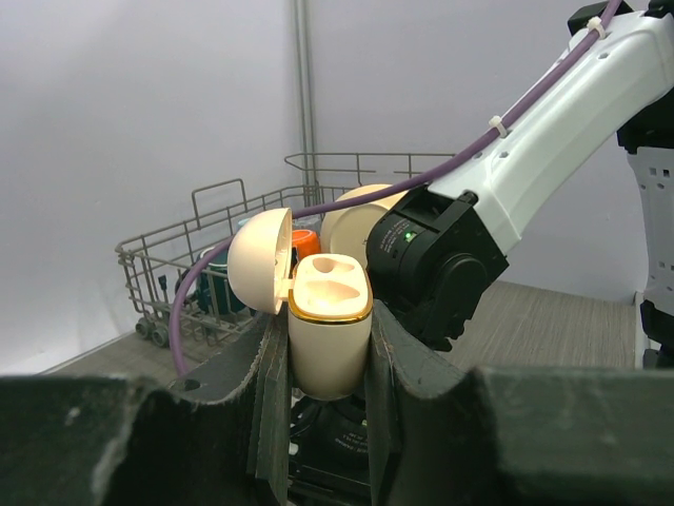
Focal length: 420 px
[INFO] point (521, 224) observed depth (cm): 26.7
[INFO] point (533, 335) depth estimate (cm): 63.7
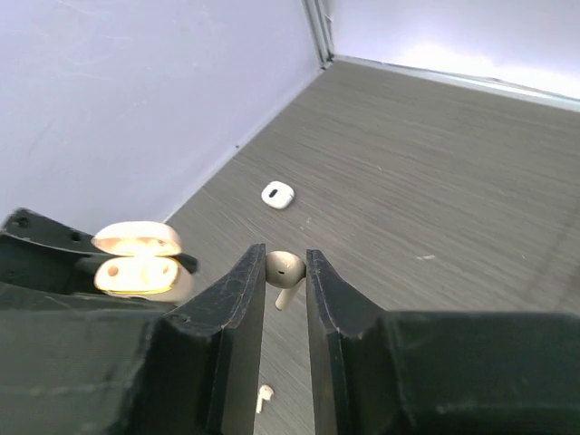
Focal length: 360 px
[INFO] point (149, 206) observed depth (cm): 71.7
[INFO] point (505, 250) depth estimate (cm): 44.3
